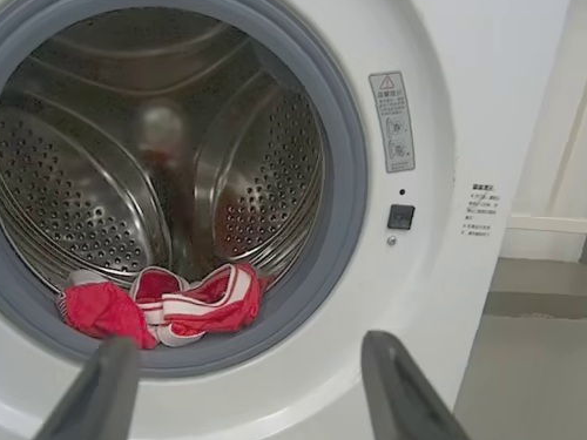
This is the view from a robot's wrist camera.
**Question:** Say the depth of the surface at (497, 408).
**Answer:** The camera is 42.6 inches from the surface at (497, 408).

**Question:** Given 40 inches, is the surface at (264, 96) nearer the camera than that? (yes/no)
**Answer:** yes

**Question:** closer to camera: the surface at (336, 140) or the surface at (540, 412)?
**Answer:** Going with the surface at (336, 140).

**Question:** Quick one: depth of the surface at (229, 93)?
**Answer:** 31.4 inches, roughly.

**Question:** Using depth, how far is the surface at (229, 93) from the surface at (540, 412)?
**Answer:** Looks like 33.1 inches.

